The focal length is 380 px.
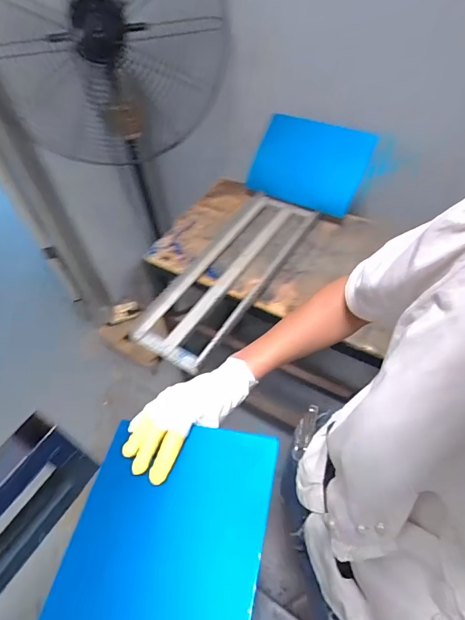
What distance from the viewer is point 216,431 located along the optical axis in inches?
16.37

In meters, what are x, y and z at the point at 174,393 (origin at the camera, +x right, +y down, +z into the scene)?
(-0.071, 0.101, 0.460)

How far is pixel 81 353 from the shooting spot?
198.7 cm

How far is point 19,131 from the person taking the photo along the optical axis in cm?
104.1

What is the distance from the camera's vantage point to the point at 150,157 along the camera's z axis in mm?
1230

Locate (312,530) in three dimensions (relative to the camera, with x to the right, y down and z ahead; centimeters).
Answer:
(8.8, 24.4, 41.8)

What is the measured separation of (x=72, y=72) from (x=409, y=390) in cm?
109.4

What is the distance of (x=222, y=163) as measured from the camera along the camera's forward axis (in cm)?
144.8

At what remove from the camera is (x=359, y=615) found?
1.231 feet

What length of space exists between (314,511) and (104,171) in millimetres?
1140

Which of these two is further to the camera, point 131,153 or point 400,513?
point 131,153

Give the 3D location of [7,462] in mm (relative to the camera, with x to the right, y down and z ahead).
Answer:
(-324, 220, 543)

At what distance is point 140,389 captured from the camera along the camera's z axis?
1.544 metres

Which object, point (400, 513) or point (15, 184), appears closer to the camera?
point (400, 513)

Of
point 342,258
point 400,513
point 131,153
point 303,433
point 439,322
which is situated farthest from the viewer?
point 131,153

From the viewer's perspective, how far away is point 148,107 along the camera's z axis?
3.625 ft

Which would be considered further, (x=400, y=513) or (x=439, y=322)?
(x=439, y=322)

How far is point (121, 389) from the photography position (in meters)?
1.530

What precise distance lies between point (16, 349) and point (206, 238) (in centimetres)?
134.0

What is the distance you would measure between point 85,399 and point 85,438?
0.206 metres

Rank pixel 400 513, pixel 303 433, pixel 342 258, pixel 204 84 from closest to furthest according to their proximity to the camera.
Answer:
pixel 400 513
pixel 303 433
pixel 342 258
pixel 204 84

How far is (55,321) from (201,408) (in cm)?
165.5

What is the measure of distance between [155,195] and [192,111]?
0.373 meters
